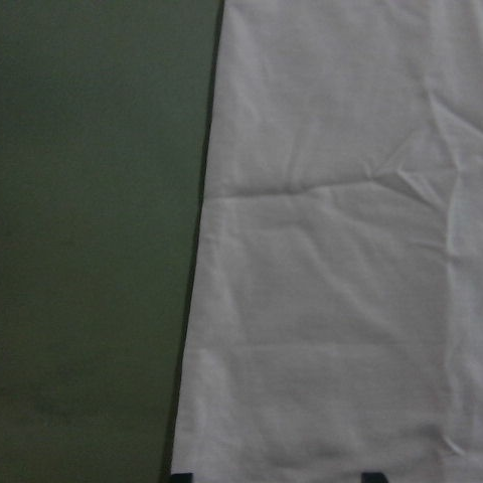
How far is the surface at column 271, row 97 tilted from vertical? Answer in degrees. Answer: 89°.
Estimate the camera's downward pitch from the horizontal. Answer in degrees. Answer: 81°.
